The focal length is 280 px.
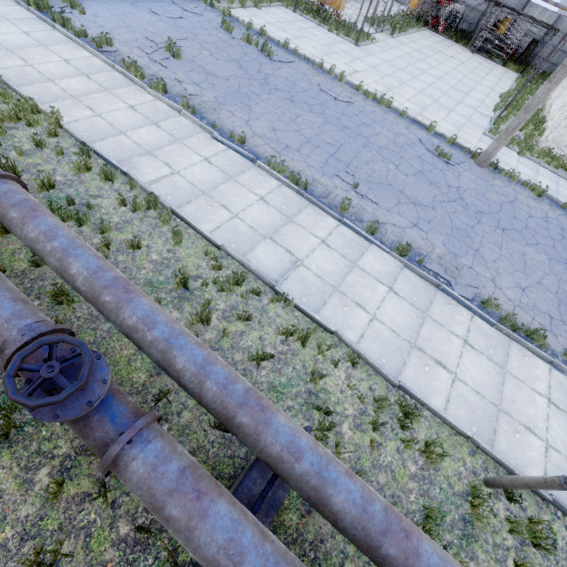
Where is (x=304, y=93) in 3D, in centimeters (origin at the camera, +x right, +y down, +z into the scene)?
(87, -792, 1181)

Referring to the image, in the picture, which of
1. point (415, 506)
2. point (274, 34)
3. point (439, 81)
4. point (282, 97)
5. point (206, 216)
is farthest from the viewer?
point (439, 81)

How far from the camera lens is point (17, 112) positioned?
6.76 metres

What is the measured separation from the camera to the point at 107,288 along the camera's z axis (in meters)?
3.78

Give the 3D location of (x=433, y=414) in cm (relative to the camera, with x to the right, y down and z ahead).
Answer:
(279, 243, 526)

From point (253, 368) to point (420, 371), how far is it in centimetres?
338

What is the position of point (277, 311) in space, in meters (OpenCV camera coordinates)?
(-0.12, 0.56, 5.70)

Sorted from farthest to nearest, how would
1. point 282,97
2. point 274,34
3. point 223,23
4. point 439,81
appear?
point 439,81, point 274,34, point 223,23, point 282,97

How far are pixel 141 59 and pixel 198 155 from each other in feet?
18.5

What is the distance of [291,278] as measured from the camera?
6.25 meters

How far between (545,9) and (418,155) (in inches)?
1168

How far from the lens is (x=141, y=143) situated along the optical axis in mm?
7574

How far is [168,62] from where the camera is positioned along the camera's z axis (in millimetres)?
10469

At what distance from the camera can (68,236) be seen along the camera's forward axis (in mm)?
4102

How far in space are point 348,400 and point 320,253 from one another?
3.35 meters

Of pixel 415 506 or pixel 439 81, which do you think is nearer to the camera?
pixel 415 506

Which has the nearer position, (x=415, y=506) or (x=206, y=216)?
(x=415, y=506)

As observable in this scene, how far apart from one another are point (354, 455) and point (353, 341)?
2000mm

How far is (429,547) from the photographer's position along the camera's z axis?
3070 millimetres

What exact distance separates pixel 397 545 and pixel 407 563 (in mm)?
180

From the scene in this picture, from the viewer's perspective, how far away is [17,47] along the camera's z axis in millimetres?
8664

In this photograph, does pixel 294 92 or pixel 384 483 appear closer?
pixel 384 483

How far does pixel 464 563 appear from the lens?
3857 millimetres
